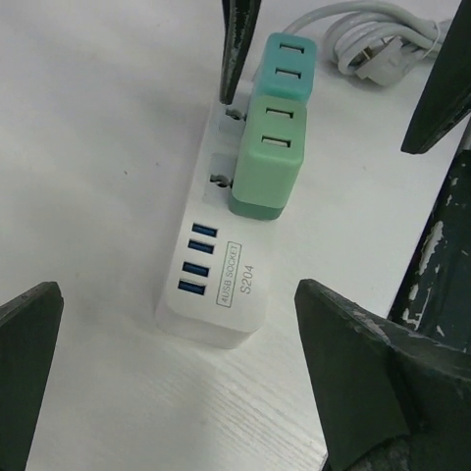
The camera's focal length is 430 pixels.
Operator: If the teal plug at [288, 61] started tipping sideways toward the socket strip, which side of the teal plug at [288, 61], right or left as the camera sees it, would need a brace?
Robot: left
Operator: Which direction, right or left, would the teal plug at [288, 61] need to go to end up on the other side of the socket strip as seen by the camera?
Robot: left
